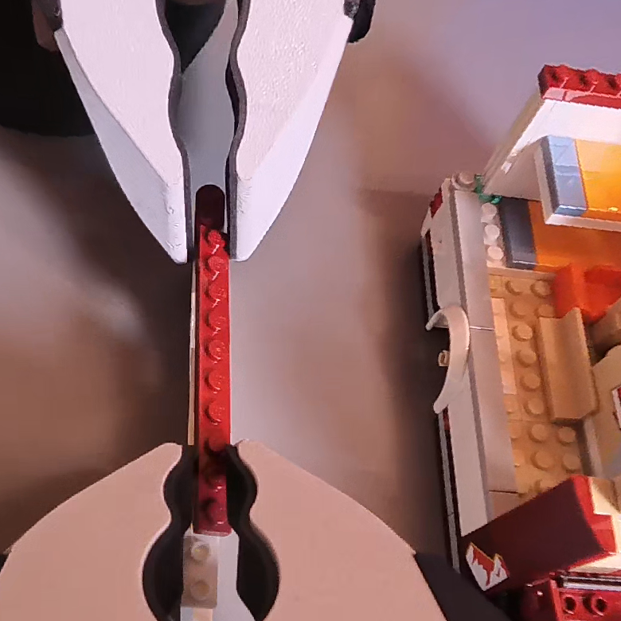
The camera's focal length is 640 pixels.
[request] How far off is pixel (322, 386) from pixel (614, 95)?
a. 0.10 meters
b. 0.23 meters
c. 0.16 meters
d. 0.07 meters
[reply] a
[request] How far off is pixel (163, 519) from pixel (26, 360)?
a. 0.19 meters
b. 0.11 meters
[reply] b
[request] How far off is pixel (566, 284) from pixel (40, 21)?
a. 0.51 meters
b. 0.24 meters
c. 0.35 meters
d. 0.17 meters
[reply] d
